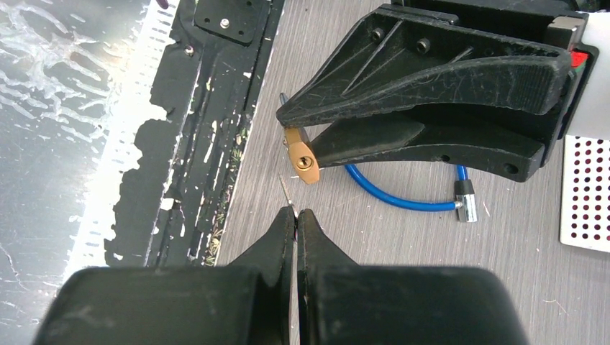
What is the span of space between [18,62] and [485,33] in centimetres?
40.1

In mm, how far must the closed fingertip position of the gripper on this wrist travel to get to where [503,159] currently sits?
104

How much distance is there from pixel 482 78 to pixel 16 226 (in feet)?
1.295

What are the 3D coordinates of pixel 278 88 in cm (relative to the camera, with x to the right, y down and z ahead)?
(-2.8, -11.0, 38.7)

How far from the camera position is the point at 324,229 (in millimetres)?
391

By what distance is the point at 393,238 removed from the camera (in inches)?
16.54

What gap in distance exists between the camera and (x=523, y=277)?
0.485 m

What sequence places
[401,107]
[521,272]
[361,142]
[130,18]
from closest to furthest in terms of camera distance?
[401,107] → [361,142] → [130,18] → [521,272]

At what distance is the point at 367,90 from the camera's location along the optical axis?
152mm

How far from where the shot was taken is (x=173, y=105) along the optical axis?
1.133ft

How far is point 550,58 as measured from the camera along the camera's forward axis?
0.107 metres

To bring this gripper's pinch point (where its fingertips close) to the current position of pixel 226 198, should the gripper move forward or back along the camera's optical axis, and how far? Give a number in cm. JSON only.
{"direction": "forward", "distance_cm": 20.9}

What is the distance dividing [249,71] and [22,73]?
227mm

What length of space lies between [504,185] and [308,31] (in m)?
0.381

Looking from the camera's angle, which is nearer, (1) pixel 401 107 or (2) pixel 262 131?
(1) pixel 401 107

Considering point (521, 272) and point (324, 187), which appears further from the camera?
point (521, 272)

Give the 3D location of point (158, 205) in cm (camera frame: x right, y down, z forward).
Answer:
(-15.3, 3.1, 33.3)

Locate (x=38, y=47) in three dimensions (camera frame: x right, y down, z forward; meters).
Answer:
(-0.265, -0.130, 0.310)

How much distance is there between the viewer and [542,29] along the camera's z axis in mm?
123

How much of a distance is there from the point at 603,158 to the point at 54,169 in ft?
2.396

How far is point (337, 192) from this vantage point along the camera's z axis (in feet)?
1.314

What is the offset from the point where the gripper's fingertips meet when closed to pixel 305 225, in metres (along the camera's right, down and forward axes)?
(0.005, 0.000, -0.034)

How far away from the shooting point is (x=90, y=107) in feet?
1.050

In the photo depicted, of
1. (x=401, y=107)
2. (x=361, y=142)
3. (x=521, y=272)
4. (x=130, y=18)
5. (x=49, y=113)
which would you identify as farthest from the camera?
(x=521, y=272)

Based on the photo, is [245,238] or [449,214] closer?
[245,238]

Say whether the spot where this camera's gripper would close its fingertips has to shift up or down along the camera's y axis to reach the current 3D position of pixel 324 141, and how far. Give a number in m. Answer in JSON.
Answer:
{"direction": "up", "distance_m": 0.039}

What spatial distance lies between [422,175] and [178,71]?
0.344 metres
